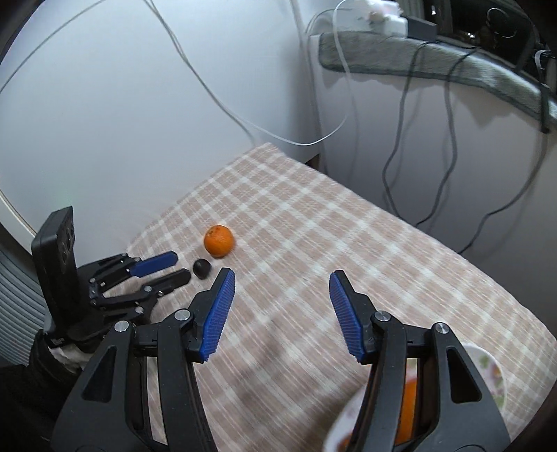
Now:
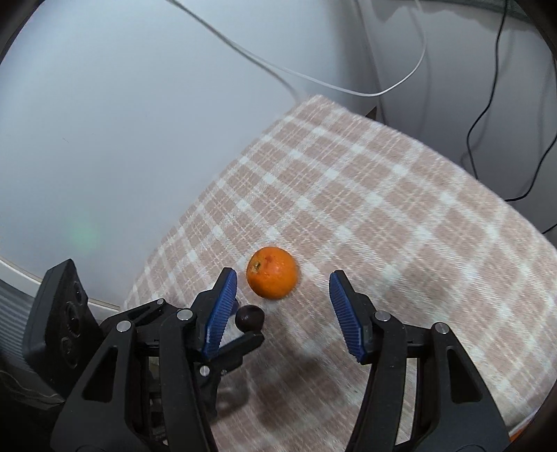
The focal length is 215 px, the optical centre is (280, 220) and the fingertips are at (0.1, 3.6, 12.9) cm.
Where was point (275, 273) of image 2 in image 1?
[220, 237]
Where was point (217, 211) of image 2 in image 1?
[189, 210]
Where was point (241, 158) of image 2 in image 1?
[210, 178]
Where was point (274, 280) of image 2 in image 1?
[219, 241]
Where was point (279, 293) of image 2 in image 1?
[221, 251]
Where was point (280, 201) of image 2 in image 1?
[230, 206]
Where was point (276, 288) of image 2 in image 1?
[219, 246]
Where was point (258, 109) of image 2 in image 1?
[226, 148]
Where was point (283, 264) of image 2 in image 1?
[225, 233]
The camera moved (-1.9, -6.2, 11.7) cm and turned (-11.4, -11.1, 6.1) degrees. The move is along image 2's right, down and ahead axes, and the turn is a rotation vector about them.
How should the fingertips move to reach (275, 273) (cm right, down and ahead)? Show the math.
Match in image 1: (220, 237)
Lens distortion: small
Corrected for the turn = (220, 237) rotated by (11.4, 11.1, -6.1) degrees = (263, 198)
Disparity in y = 198 - 273 = -75 px
Pixels from centre = 198 - 220 = -22 px
Depth = (focal length * move down - pixels from centre * move ahead) / disparity = (215 * (-6.2) - (-22) * 11.7) / (-75) = (-1333 - (-257.4)) / (-75) = -1075.6 / (-75) = 14.3 cm
Right of the camera ~ -0.4 cm
Down from the camera ~ 3.7 cm
Offset = (right, down, depth) - fingertips = (-0.4, 3.7, 14.3) - (0.1, 3.6, 12.9) = (-0.5, 0.1, 1.4) cm
Between the fingers? maybe
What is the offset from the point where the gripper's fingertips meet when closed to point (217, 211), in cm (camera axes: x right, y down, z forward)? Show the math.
Match in image 1: (189, 210)
Lens distortion: small
Corrected for the turn = (189, 210) rotated by (11.4, 11.1, -6.1) degrees = (231, 175)
Disparity in y = 175 - 211 = -36 px
Pixels from centre = 175 - 220 = -45 px
Depth = (focal length * move down - pixels from centre * move ahead) / disparity = (215 * (-6.2) - (-45) * 11.7) / (-36) = (-1333 - (-526.5)) / (-36) = -806.5 / (-36) = 22.4 cm
Right of the camera ~ -6.7 cm
Down from the camera ~ -0.9 cm
Offset = (right, down, depth) - fingertips = (-6.7, -0.9, 22.4) - (0.1, 3.6, 12.9) = (-6.8, -4.5, 9.5) cm
Between the fingers? no
